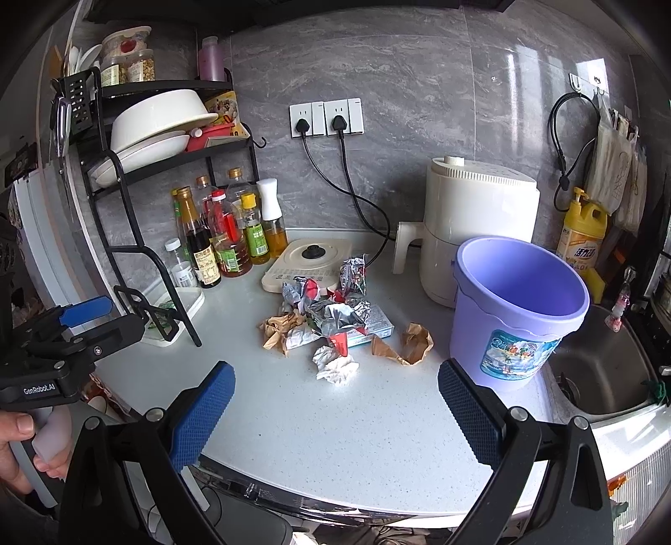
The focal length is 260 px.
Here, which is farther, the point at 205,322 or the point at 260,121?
the point at 260,121

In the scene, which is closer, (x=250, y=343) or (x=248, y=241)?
(x=250, y=343)

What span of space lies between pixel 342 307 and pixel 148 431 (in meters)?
0.300

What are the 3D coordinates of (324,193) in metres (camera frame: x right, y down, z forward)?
(-0.027, -0.239, 0.631)

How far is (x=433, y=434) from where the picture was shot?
269 millimetres

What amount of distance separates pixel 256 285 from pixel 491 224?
19.49 inches

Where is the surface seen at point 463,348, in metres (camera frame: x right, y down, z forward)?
(0.172, 0.082, 0.310)

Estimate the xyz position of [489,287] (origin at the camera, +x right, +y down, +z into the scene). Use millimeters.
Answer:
(249, 0, 366)

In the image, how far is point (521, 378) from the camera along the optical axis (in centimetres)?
26.0

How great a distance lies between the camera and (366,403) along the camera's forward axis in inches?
12.60

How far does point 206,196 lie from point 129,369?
1.472 feet

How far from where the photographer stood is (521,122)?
1.259 feet

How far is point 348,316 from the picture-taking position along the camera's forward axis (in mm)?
348

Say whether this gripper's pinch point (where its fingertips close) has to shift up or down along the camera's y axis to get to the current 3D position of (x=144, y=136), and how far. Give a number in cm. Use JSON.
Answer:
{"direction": "up", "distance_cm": 25.7}

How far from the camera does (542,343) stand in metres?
0.214

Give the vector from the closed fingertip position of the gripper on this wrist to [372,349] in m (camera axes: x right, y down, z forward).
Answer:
(0.054, 0.057, 0.246)

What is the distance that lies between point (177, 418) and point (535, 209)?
0.489 meters

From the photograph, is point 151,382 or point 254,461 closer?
point 254,461

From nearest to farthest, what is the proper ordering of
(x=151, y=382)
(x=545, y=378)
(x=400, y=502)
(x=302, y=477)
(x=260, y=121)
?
(x=400, y=502)
(x=302, y=477)
(x=545, y=378)
(x=151, y=382)
(x=260, y=121)

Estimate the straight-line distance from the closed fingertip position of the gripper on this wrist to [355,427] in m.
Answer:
0.216

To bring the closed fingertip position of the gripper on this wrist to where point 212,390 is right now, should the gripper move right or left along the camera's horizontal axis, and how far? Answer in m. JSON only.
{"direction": "left", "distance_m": 0.048}

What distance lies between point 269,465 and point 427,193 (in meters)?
0.490

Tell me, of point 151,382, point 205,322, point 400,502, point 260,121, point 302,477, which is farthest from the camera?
point 260,121

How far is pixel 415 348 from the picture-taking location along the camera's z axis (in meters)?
0.362

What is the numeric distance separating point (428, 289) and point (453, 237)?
128 millimetres

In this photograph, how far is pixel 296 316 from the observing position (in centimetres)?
42.8

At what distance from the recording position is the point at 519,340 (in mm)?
225
